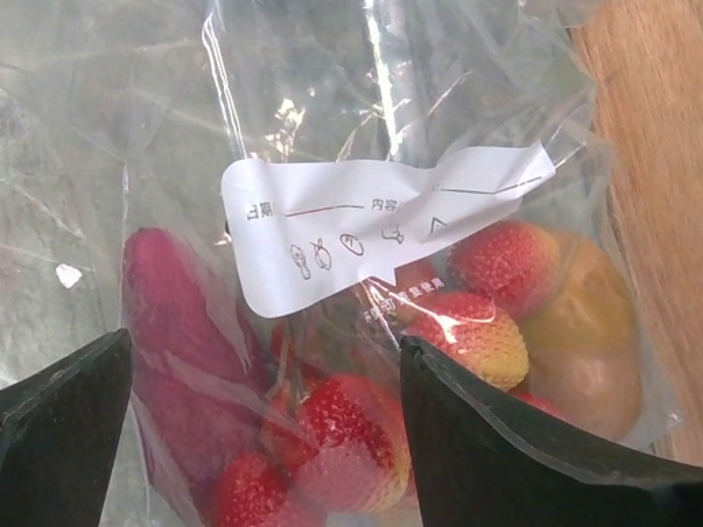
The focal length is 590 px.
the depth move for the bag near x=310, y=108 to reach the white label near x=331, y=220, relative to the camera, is closer
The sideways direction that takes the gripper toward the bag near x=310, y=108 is right.
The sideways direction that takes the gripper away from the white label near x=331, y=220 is left.
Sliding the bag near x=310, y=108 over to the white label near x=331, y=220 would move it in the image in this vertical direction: down.
